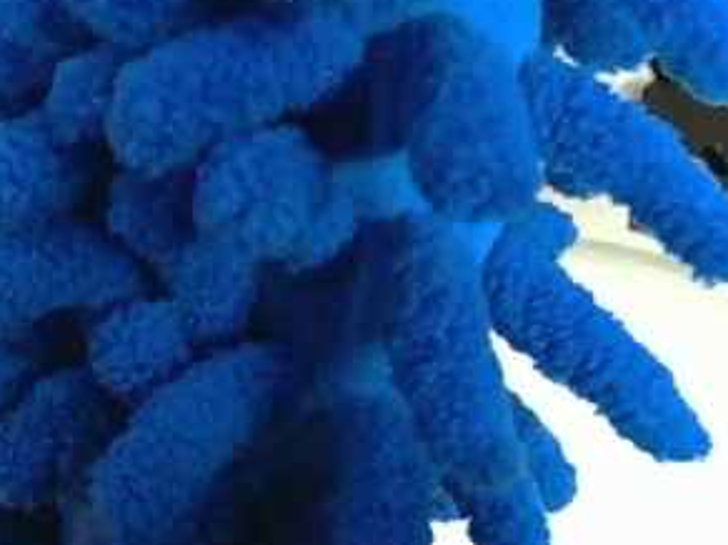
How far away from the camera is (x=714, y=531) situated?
0.42 metres

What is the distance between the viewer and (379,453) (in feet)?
0.25

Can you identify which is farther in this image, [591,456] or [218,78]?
[591,456]

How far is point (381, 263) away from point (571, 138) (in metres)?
0.02

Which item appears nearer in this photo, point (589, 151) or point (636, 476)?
point (589, 151)

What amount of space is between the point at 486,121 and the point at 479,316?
14 millimetres

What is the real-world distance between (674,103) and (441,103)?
406 millimetres

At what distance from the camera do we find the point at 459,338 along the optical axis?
0.07 m

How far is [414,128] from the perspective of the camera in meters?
0.07

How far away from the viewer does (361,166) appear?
2.91 inches

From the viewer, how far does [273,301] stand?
0.259 ft

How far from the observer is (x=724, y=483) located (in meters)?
0.42

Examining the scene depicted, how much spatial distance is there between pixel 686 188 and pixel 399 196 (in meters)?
0.02

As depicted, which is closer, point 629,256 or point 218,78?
point 218,78

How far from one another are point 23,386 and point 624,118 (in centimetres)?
5.6

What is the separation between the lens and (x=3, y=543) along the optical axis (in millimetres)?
97

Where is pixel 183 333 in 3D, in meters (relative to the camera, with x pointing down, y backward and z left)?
(0.005, -0.079, 0.015)

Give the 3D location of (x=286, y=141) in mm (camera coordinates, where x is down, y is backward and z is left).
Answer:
(-9, -72, 6)

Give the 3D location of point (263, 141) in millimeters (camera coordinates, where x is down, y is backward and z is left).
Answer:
(-9, -71, 7)

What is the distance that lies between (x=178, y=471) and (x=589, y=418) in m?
0.37

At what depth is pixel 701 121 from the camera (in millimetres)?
453
